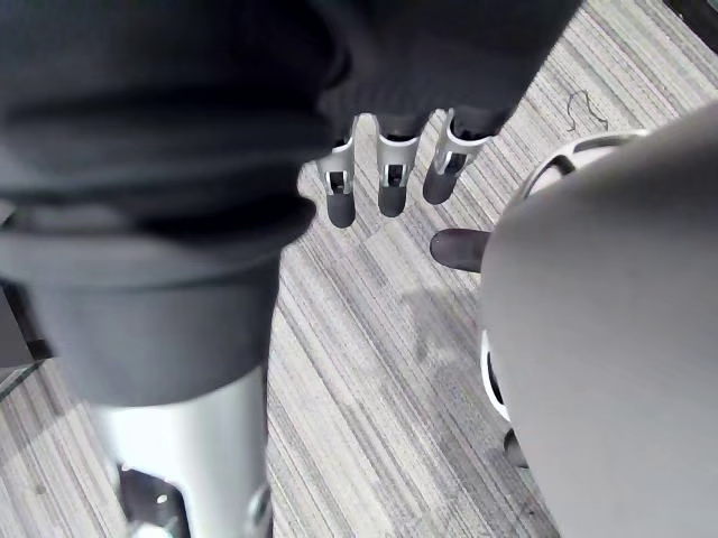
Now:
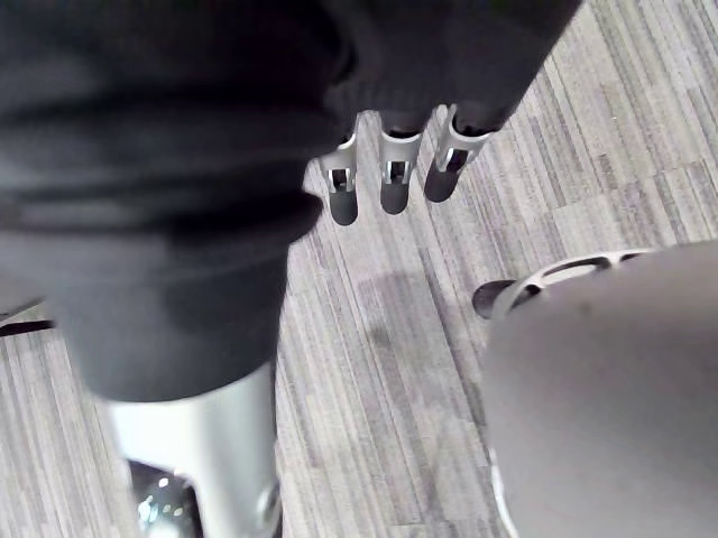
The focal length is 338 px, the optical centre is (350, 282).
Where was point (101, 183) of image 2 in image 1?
on the gripper
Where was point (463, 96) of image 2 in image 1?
on the gripper
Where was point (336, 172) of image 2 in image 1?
on the gripper
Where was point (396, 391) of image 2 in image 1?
[293, 433]
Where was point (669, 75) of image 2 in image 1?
hidden
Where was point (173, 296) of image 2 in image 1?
on the gripper
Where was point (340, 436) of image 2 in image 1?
hidden
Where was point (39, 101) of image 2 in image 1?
on the gripper
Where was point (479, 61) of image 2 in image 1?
on the gripper
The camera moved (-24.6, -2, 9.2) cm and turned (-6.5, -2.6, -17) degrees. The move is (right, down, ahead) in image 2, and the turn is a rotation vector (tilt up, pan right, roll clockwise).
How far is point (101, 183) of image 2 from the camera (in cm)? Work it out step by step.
Match in image 1: it moves with the camera, so can't triangulate
Estimated depth ≈ 4.6 cm
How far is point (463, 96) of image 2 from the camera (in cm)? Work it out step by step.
Match in image 1: it moves with the camera, so can't triangulate
Estimated depth ≈ 8.6 cm
